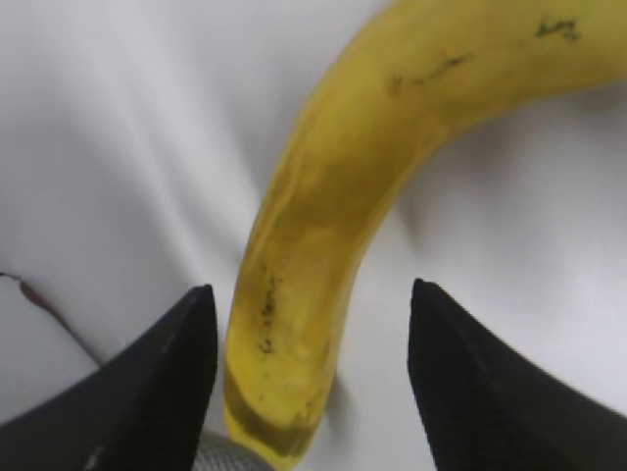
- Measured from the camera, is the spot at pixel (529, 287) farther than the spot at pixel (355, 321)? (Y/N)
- N
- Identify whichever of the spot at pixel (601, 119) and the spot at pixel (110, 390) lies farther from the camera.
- The spot at pixel (601, 119)
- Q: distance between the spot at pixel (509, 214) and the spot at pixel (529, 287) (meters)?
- Roughly 0.023 m
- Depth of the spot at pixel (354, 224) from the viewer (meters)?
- Roughly 0.126 m
